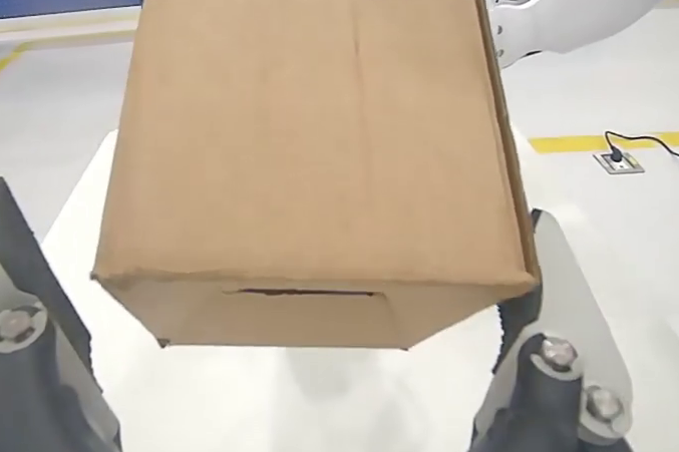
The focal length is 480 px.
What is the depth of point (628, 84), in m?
2.025
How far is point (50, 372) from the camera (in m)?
0.076
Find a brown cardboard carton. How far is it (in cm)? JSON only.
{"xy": [315, 179], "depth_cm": 8.9}
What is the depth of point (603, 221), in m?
1.384
